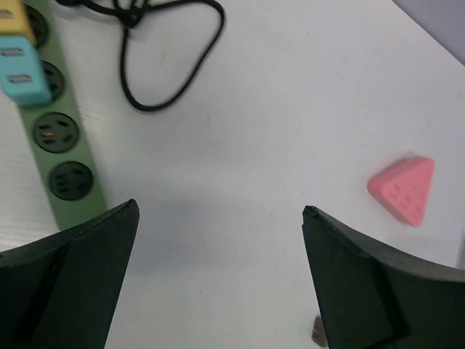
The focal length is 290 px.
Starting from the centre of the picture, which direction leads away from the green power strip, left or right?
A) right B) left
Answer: A
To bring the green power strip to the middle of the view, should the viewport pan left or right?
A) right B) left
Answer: B
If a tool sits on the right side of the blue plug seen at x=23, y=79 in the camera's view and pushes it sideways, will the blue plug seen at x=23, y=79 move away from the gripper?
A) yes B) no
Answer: A
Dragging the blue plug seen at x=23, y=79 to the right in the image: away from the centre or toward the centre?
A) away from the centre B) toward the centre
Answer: B
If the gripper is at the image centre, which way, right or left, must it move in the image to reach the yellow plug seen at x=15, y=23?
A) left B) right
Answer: A
